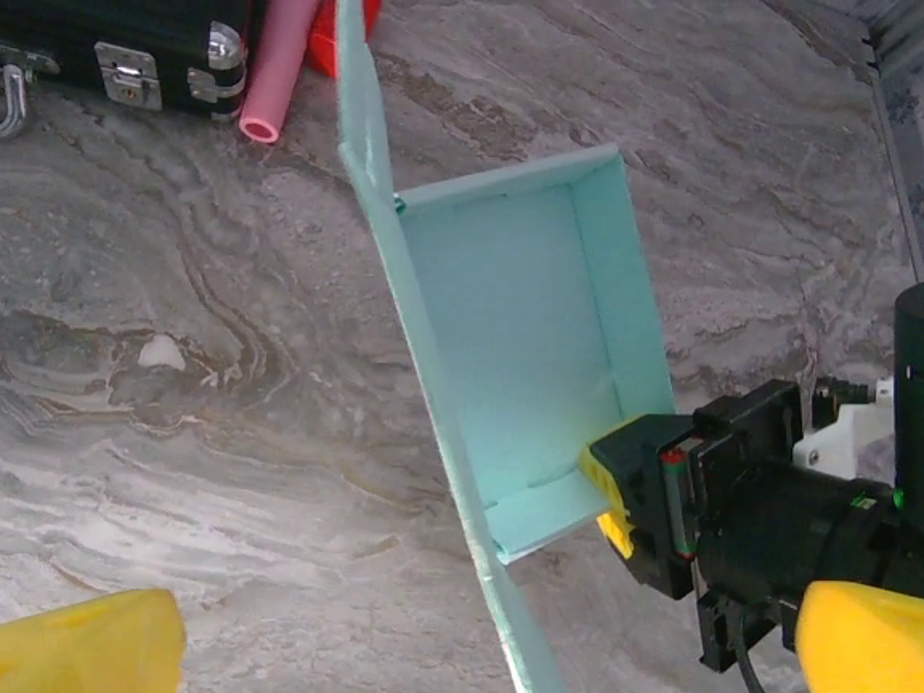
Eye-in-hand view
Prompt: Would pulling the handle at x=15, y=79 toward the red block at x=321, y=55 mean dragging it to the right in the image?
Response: yes

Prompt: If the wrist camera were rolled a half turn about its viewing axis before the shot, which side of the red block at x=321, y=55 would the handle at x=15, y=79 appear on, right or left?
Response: right

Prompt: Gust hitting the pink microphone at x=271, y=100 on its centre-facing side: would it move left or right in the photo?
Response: left

